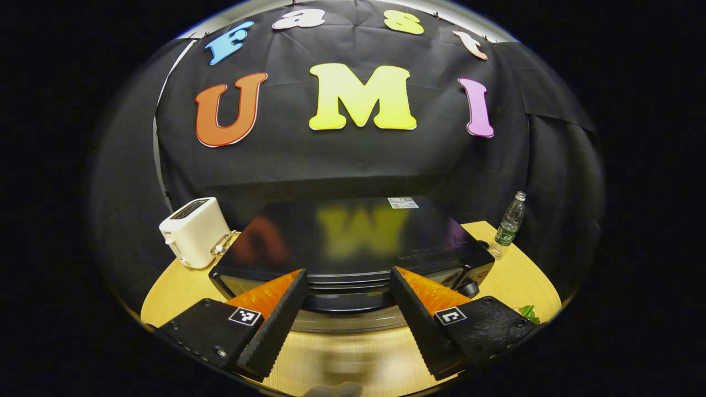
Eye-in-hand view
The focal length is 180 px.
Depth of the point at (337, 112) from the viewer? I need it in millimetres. Around 422 mm.
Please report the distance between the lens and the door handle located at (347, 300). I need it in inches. Roughly 5.2 in.
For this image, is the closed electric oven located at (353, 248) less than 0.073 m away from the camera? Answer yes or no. No
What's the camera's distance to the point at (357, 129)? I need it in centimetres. Estimated at 44.3 cm.
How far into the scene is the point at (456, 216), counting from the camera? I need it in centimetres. Its depth is about 59.4 cm.
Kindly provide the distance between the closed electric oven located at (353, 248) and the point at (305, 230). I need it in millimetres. approx 70 mm
